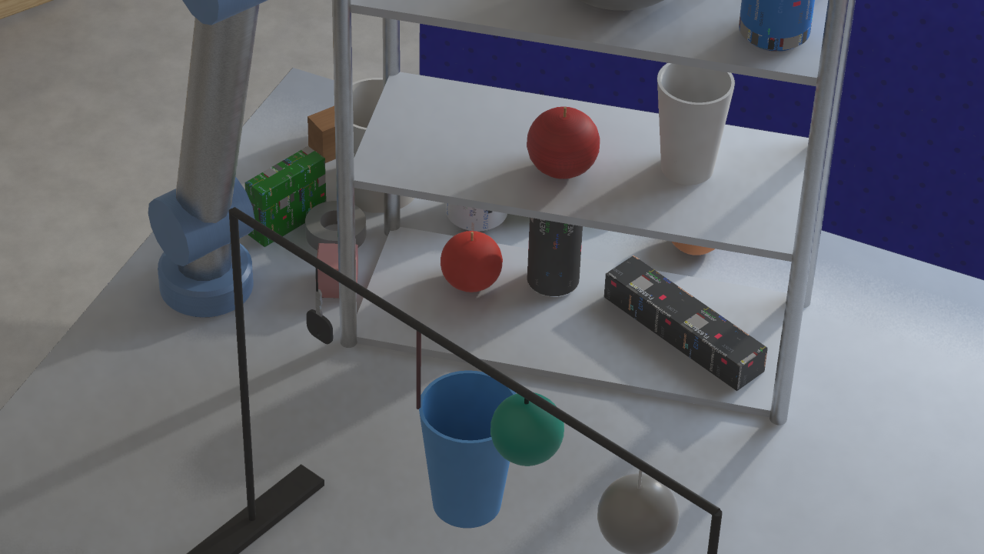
Operator: How much distance separates the camera from the box at pixel (287, 192)? In m, please. Digits only.
Robot: 2.56
Operator: How much distance separates the camera from the ball at pixel (637, 515)? In m, please. Digits only.
Robot: 1.85
Operator: How much distance separates the camera from the spot at pixel (359, 338)? In m, please. Digits only.
Robot: 2.48
Operator: How much distance separates the camera from the cup at pixel (692, 120)? In m, please. Digits only.
Robot: 2.28
Operator: How much distance separates the camera from the spot at pixel (590, 97)? In m, please. Digits only.
Robot: 3.13
Operator: How much distance separates the camera from the spot at pixel (547, 230)? In m, please. Digits only.
Robot: 2.46
